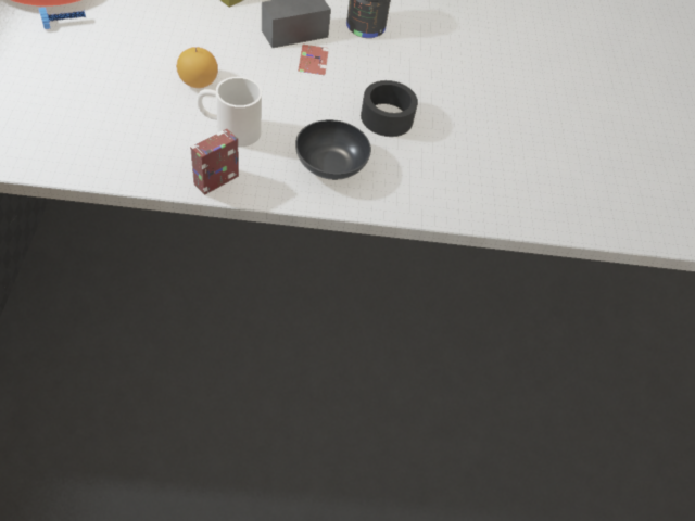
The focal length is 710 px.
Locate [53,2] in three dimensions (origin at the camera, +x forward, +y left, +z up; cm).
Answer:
(139.3, 56.7, 49.8)

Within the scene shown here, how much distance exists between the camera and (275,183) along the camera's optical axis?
1198 millimetres

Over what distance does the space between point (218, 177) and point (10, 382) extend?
86.6 centimetres

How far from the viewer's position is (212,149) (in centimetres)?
110.8

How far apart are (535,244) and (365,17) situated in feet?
1.918

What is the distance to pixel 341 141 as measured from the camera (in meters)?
1.258

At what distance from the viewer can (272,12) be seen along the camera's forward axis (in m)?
1.368

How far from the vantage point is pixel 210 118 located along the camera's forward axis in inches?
49.07

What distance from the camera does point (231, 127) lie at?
1.205m

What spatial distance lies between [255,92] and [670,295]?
1413mm

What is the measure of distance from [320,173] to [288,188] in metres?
0.065

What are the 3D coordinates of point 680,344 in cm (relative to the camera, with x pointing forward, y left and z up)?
(192.8, -91.8, -23.2)

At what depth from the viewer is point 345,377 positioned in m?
1.762

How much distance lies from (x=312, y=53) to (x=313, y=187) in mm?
354

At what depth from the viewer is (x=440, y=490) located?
1.617 metres

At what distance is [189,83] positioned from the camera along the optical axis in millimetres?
1282

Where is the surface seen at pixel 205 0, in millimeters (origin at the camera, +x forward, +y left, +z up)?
(1476, 292, 536)
